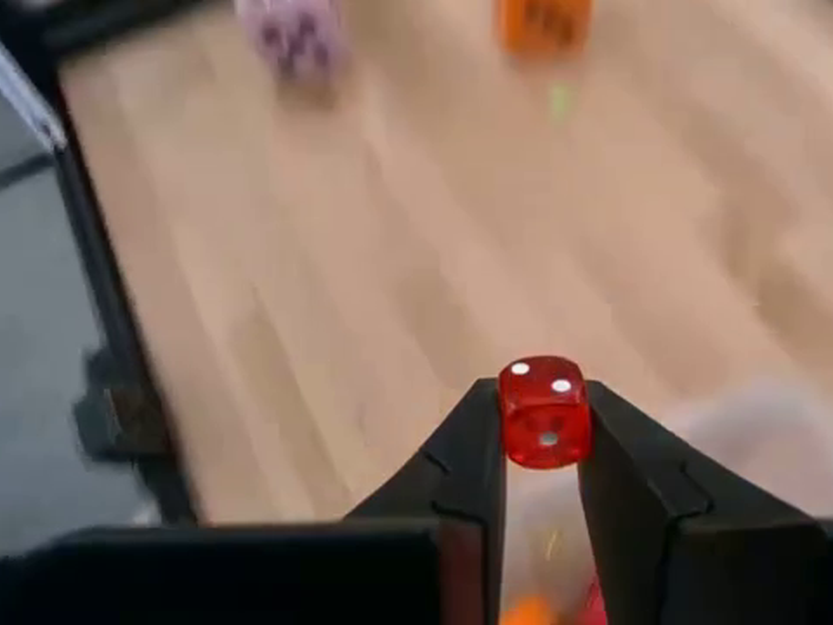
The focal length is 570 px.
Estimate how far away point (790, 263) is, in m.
0.442
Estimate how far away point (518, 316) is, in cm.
43.9
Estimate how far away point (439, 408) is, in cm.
41.5
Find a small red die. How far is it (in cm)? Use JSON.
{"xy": [544, 414], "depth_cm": 8.9}
